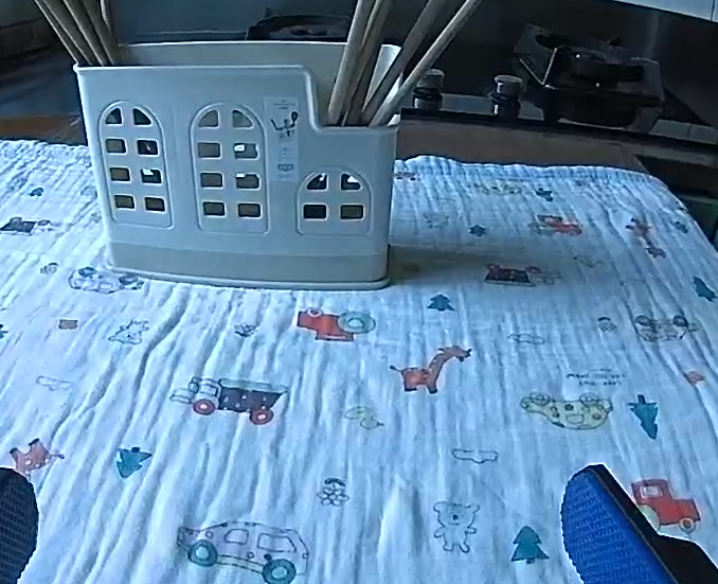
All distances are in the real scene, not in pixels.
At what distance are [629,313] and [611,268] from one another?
0.188 ft

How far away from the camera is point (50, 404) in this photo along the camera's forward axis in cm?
30.9

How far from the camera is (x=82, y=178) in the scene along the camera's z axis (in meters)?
0.547

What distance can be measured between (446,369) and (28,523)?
0.276 metres

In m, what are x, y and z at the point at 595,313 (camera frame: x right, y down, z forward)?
(0.156, 0.014, 0.409)

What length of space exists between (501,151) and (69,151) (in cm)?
44.2

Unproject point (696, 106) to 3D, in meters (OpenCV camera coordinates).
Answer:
(0.558, -0.298, 0.937)

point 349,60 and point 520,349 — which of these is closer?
point 349,60

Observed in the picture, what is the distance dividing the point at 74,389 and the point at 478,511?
21.3cm

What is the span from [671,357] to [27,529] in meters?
0.375

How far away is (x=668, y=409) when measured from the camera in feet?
1.080

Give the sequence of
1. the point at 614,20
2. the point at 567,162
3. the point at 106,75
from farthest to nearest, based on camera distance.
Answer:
the point at 614,20 → the point at 567,162 → the point at 106,75

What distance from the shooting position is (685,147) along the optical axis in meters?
0.773

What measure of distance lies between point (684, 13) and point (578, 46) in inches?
13.78

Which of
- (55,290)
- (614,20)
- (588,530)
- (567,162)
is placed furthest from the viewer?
(614,20)

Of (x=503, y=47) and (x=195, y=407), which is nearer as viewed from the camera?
(x=195, y=407)

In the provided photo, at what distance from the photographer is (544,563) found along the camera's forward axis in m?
0.249

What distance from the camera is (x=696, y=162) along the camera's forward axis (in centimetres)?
73.2

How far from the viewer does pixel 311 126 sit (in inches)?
14.09

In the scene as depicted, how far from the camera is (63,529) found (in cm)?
24.6

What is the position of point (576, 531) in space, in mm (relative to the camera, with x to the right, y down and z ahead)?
(39, 42, 106)

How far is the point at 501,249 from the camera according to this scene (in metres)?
0.470

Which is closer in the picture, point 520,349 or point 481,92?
point 520,349
